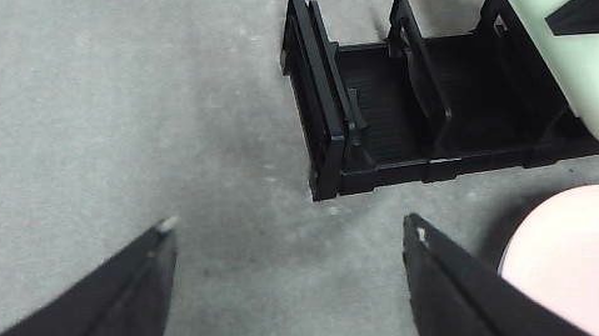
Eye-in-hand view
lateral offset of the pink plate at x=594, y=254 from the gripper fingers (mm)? 196 mm right
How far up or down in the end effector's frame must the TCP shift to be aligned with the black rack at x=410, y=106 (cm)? 8 cm down
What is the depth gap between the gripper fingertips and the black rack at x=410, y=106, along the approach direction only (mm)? around 288 mm
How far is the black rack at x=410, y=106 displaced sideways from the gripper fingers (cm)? 9 cm right
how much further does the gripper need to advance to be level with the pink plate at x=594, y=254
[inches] around 8 in
